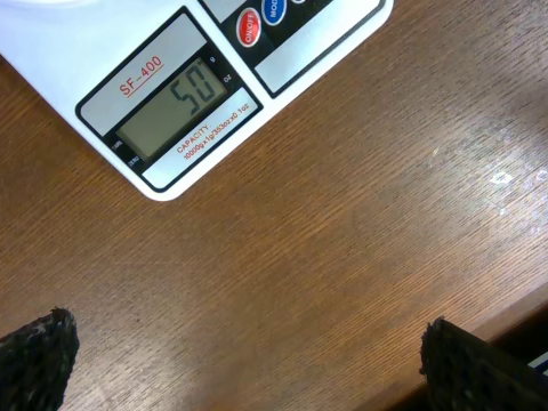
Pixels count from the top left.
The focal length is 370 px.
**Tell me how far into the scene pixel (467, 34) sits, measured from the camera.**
approximately 19.6 cm

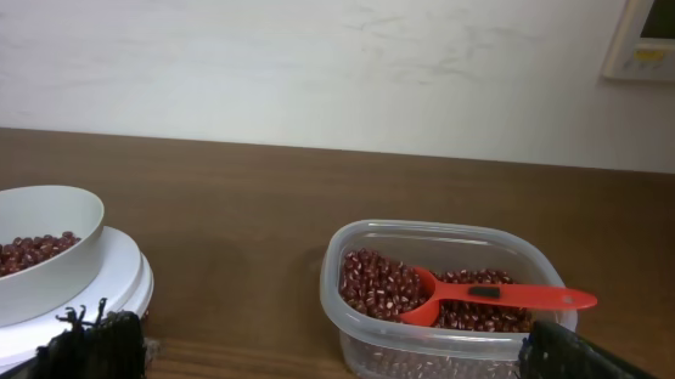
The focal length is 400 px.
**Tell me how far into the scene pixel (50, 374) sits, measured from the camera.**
approximately 6.5 cm

